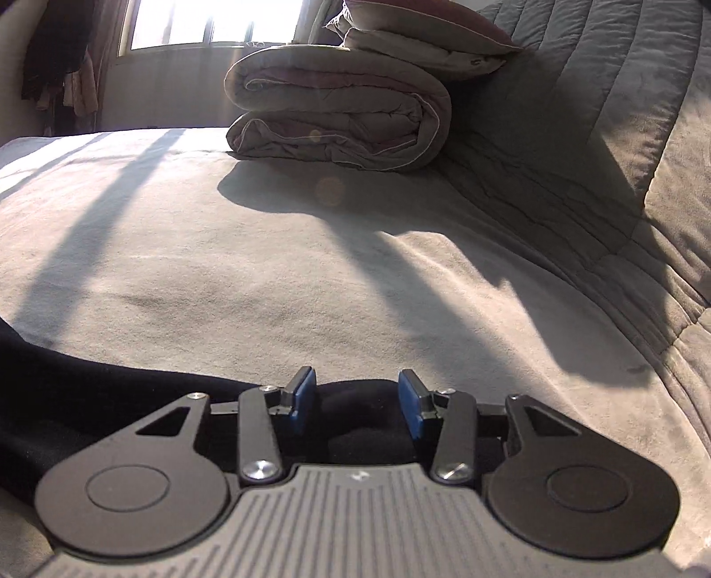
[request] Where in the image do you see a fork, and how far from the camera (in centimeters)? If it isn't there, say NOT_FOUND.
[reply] NOT_FOUND
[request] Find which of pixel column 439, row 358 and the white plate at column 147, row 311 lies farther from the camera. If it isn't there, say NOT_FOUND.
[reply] NOT_FOUND
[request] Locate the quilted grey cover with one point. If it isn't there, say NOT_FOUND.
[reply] column 578, row 134
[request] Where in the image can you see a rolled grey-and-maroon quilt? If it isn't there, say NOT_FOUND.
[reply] column 338, row 111
